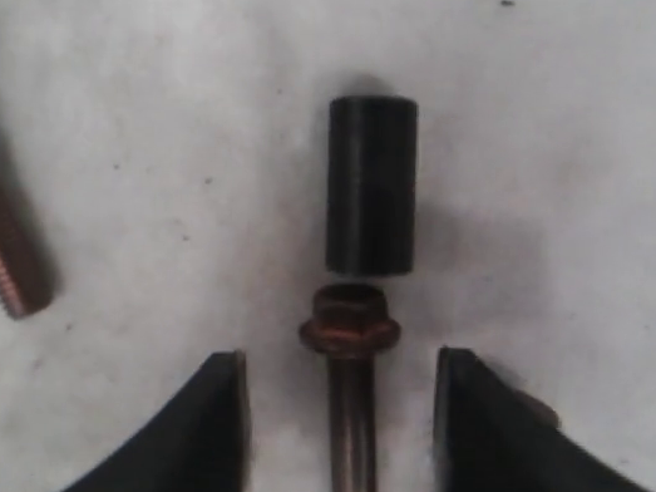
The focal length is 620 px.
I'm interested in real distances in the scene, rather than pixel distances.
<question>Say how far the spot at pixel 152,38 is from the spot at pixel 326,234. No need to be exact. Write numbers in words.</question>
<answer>five centimetres</answer>
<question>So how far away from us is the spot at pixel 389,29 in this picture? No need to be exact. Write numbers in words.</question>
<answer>twelve centimetres</answer>
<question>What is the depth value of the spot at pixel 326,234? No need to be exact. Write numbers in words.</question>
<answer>twelve centimetres</answer>
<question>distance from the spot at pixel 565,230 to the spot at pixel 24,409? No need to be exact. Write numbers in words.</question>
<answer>twelve centimetres</answer>
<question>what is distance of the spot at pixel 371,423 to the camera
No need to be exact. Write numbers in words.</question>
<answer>thirteen centimetres</answer>
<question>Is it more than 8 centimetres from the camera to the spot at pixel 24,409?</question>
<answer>yes</answer>
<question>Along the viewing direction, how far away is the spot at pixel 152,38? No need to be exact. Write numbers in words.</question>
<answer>twelve centimetres</answer>
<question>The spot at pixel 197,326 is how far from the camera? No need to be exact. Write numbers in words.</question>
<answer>thirteen centimetres</answer>
